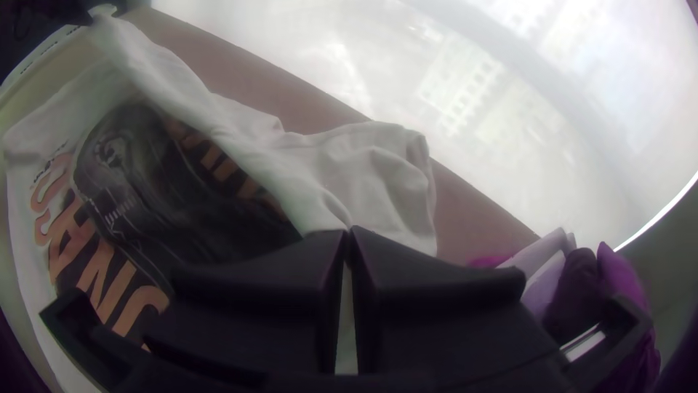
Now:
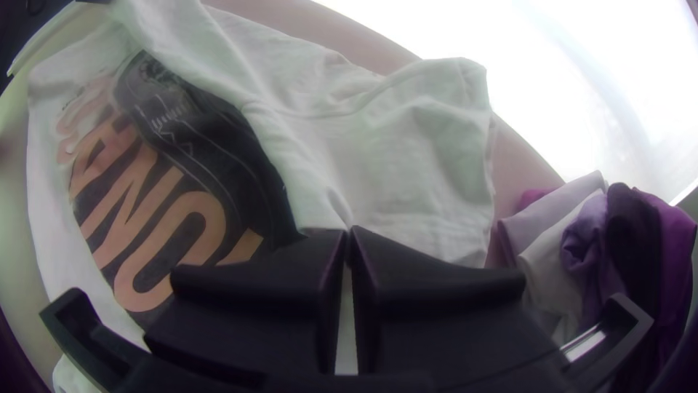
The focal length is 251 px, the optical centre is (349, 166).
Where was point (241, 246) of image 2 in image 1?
hidden
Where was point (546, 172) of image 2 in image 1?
[506, 223]
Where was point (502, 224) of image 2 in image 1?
hidden
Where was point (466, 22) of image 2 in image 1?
[420, 66]
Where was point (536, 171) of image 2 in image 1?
[493, 227]
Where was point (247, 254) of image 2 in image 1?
hidden
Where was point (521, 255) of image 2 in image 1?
hidden
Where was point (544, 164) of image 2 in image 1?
[505, 215]
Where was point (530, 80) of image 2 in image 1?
[492, 121]
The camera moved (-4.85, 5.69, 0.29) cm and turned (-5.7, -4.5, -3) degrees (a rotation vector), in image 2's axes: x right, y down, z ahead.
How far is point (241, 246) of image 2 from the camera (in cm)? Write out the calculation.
In image 1: hidden, so can't triangulate
Depth ≈ 14.8 cm
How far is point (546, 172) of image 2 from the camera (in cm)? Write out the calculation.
In image 1: (506, 223)
Lens distortion: too large to triangulate
Depth ≈ 28.8 cm
